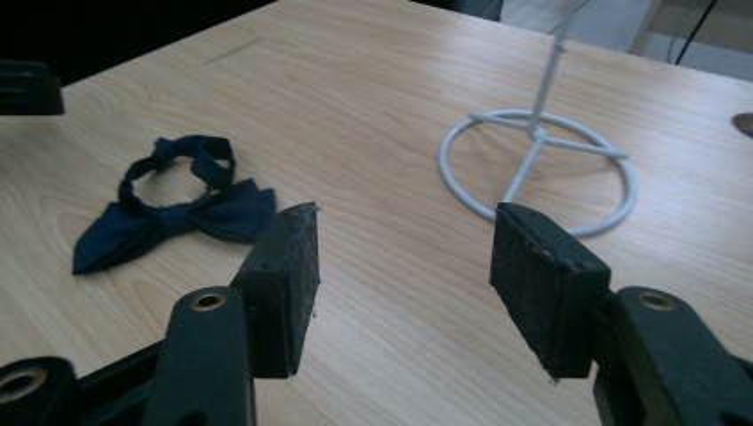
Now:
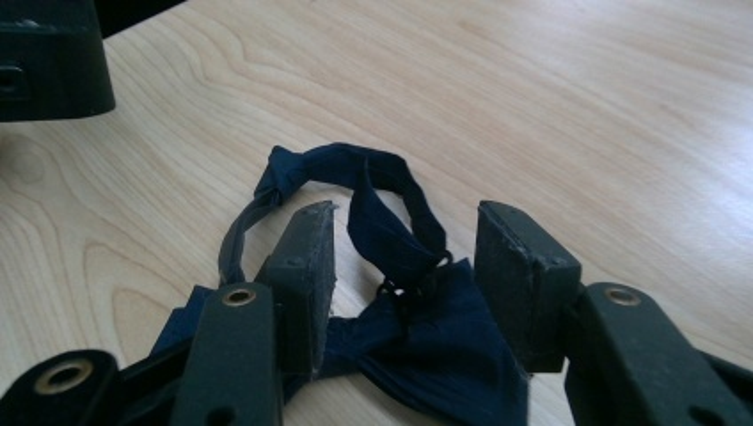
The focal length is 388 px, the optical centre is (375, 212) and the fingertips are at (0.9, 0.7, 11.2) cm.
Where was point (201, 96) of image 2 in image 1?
[118, 122]
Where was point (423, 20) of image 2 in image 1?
[265, 75]
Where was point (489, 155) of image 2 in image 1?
[285, 140]
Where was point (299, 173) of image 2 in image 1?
[171, 151]
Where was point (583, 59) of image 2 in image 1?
[352, 91]
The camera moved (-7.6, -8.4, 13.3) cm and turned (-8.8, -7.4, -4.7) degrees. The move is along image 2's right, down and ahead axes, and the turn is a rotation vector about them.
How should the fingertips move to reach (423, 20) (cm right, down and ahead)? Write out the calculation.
Match in image 1: (265, 75)
Lens distortion: small
Corrected for the turn = (265, 75) rotated by (8.8, 7.4, 4.7) degrees = (326, 1)
Shift in x = 326 − 423 = -97 px
Pixels from centre = 326 − 375 = -49 px
Depth = (focal length × move right − pixels from centre × move ahead) / shift = (388 × (-7.6) − (-49) × 13.3) / (-97) = (-2948.8 − (-651.7)) / (-97) = -2297.1 / (-97) = 23.7 cm
Right of the camera ≈ 2.9 cm
Down from the camera ≈ -11.9 cm
Offset = (right, down, depth) − fingertips = (2.9, -11.9, 23.7) − (0.9, 0.7, 11.2) = (2.0, -12.6, 12.5) cm
Would closing now pinch that exact spot? no
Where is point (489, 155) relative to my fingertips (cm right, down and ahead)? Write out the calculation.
Match in image 1: (285, 140)
Lens distortion: small
Corrected for the turn = (285, 140) rotated by (8.8, 7.4, 4.7) degrees = (343, 73)
Shift in x = 343 − 489 = -146 px
Pixels from centre = 343 − 375 = -32 px
Depth = (focal length × move right − pixels from centre × move ahead) / shift = (388 × (-7.6) − (-32) × 13.3) / (-146) = (-2948.8 − (-425.6)) / (-146) = -2523.2 / (-146) = 17.3 cm
Right of the camera = (x − centre x) × depth / focal length = (489 − 375) × 17.3 / 388 = 5.1 cm
Down from the camera = (y − centre y) × depth / focal length = (155 − 212) × 17.3 / 388 = -2.5 cm
Offset = (right, down, depth) − fingertips = (5.1, -2.5, 17.3) − (0.9, 0.7, 11.2) = (4.2, -3.2, 6.1) cm
Would closing now pinch that exact spot? no
